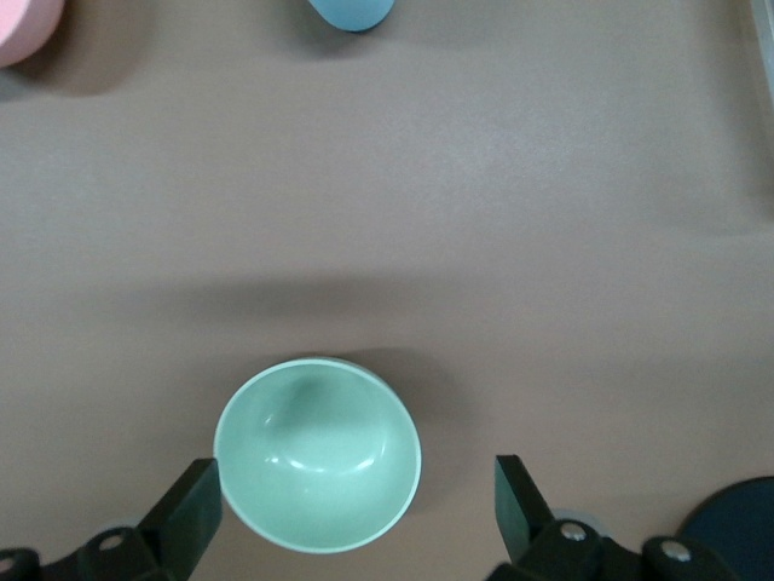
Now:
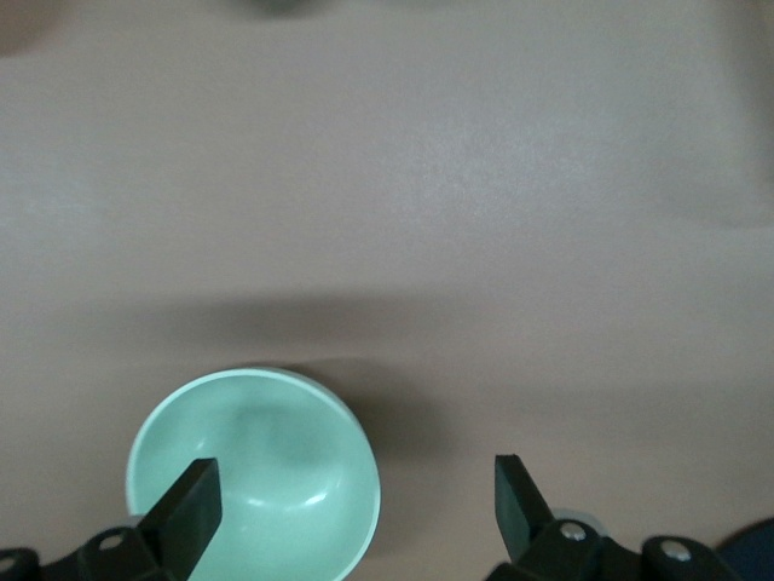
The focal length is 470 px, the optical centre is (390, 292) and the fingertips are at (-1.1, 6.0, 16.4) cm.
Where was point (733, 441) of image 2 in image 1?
[715, 414]
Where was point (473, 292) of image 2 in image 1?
[493, 286]
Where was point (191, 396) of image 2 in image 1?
[263, 380]
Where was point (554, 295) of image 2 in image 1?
[563, 291]
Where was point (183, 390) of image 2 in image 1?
[256, 378]
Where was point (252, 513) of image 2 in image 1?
[311, 478]
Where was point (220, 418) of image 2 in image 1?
[283, 398]
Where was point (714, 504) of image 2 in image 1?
[697, 467]
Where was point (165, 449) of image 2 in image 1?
[241, 425]
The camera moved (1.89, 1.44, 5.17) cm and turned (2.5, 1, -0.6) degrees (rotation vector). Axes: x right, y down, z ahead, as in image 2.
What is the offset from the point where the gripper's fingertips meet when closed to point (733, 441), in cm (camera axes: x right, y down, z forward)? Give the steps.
In image 1: (715, 414)
Lens distortion: small
Without the rotation = (715, 414) rotated by (-2.5, -1, 0.6) degrees = (706, 438)
Parallax in x = 706 - 733 = -27 px
Pixels from centre = 706 - 390 = 316 px
Depth = (focal length · move right - pixels from centre · move ahead) / parallax = (470 · 1.89 - 316 · 5.17) / (-27) = (888.3 - 1633.72) / (-27) = -745.42 / (-27) = 27.6 cm
Right of the camera ≈ 20.5 cm
Down from the camera ≈ 8.8 cm
From the fingertips = (right, down, depth) - fingertips = (20.5, 8.8, 27.6) - (-1.1, 6.0, 16.4) = (21.6, 2.8, 11.2) cm
Between the fingers? no
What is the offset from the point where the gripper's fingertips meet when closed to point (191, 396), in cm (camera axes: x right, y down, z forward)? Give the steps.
In image 1: (263, 380)
Lens distortion: small
Without the rotation = (263, 380) rotated by (-2.5, -1, 0.6) degrees = (252, 401)
Parallax in x = 252 - 191 = 61 px
Pixels from centre = 252 - 390 = -138 px
Depth = (focal length · move right - pixels from centre · move ahead) / parallax = (470 · 1.89 - (-138) · 5.17) / 61 = (888.3 - (-713.46)) / 61 = 1601.76 / 61 = 26.3 cm
Right of the camera = (x - centre x) · depth / focal length = (191 - 390) · 26.3 / 470 = -11.1 cm
Down from the camera = (y - centre y) · depth / focal length = (396 - 292) · 26.3 / 470 = 5.8 cm
From the fingertips = (right, down, depth) - fingertips = (-11.1, 5.8, 26.3) - (-1.1, 6.0, 16.4) = (-10.0, -0.2, 9.9) cm
Between the fingers? no
